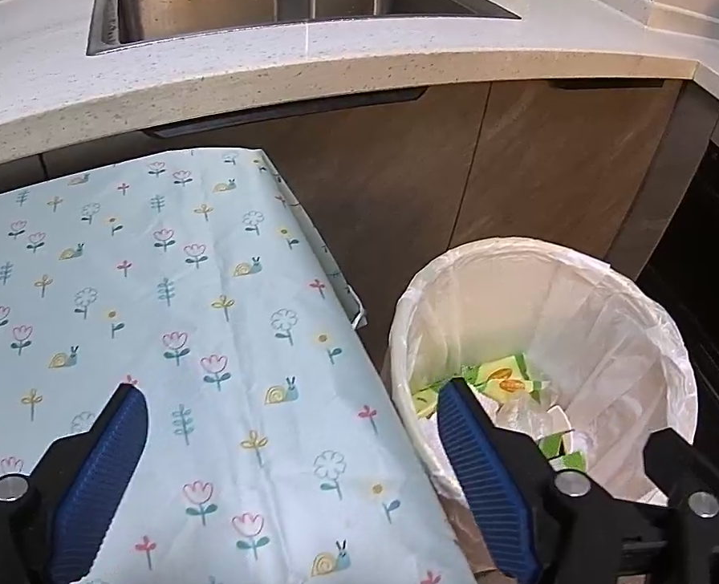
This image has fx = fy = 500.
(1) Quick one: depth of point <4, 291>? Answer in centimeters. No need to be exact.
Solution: Approximately 29 cm
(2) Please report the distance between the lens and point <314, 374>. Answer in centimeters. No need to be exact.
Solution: Approximately 28 cm
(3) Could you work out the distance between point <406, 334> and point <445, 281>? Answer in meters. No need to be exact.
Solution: Approximately 0.08 m
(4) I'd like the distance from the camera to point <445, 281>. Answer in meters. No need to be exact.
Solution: Approximately 0.39 m
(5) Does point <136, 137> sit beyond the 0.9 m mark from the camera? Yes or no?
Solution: No
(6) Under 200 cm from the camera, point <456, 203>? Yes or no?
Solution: Yes
